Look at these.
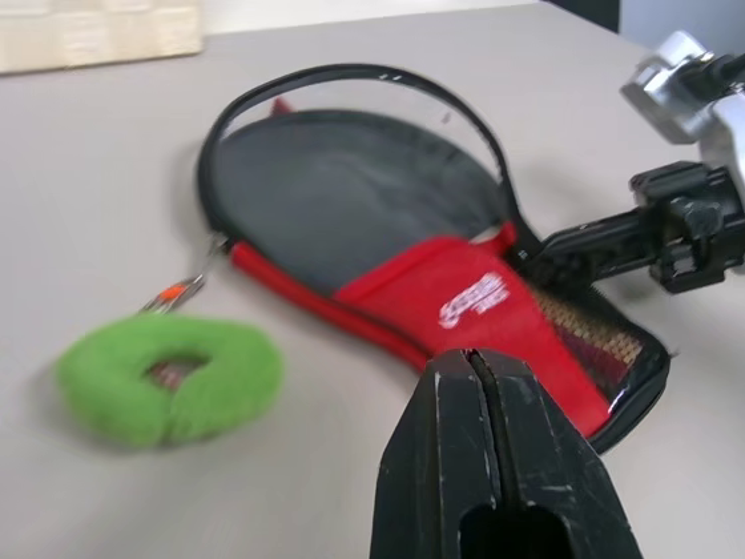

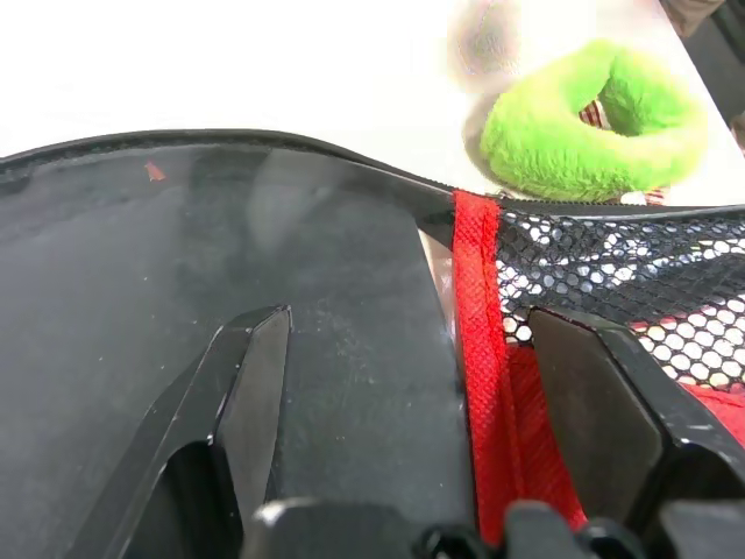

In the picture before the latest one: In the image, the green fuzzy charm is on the left.
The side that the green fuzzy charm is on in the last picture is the right.
